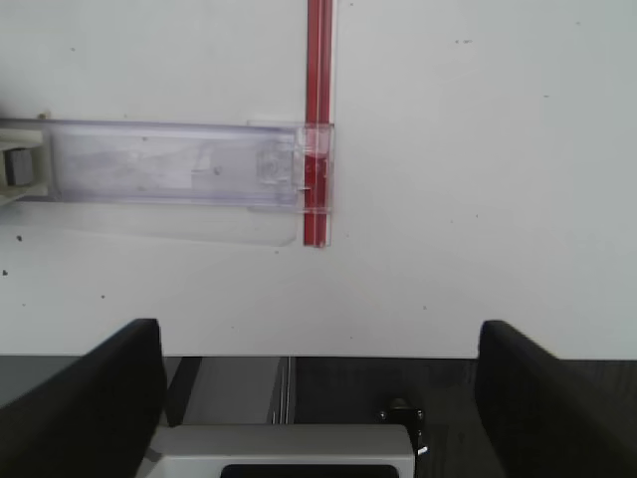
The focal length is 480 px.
**Looking down the gripper's axis, how far ahead of the tips is the red strip near column 319, row 119, in m? Format: JSON**
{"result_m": 0.110}

**Based on the hand-eye camera, up or down to aim at the red strip near column 319, row 119? Format: JSON**
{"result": "up"}

